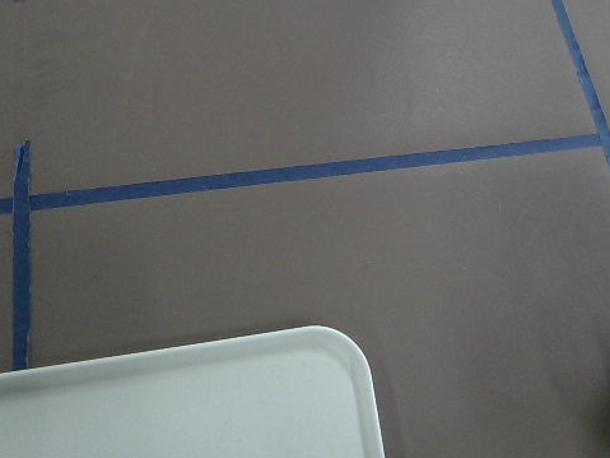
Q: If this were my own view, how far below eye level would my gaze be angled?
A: 75°
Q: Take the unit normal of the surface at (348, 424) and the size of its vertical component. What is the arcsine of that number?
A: 89°
